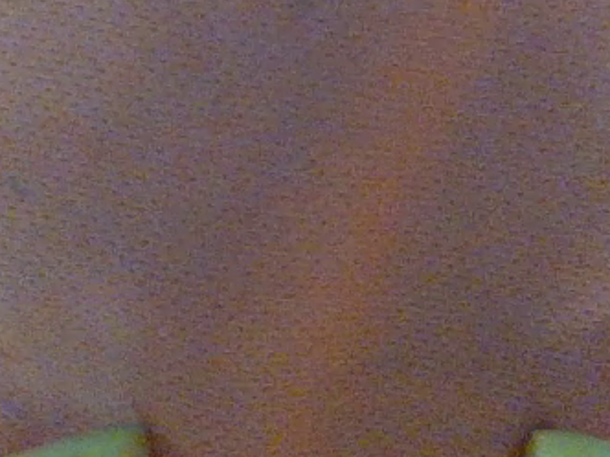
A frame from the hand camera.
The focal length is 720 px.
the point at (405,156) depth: 8 cm.
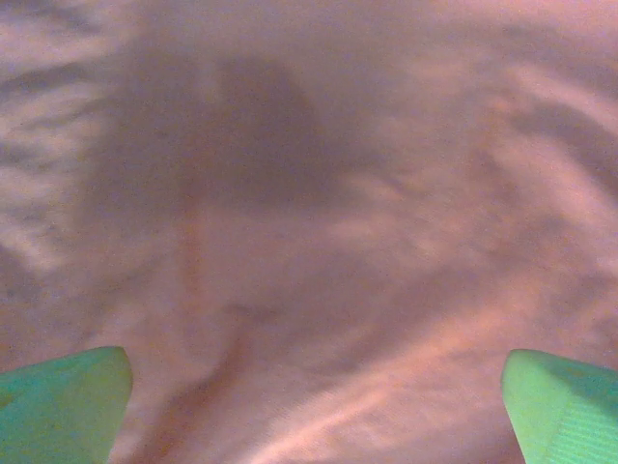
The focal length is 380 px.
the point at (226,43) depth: 20 cm.
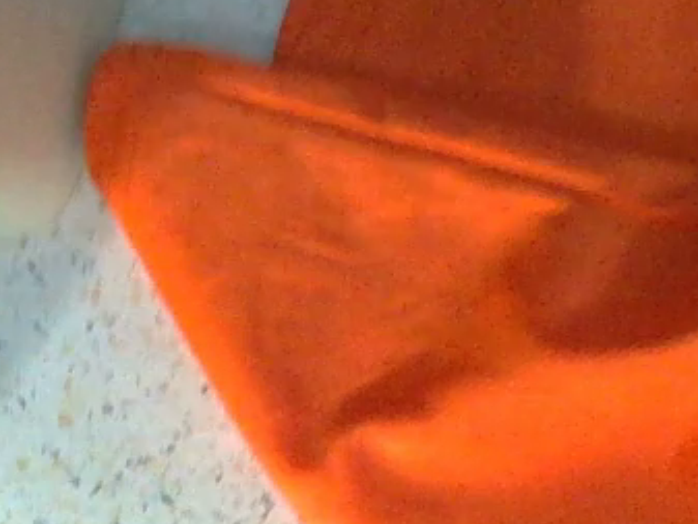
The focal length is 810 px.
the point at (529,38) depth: 22 cm.
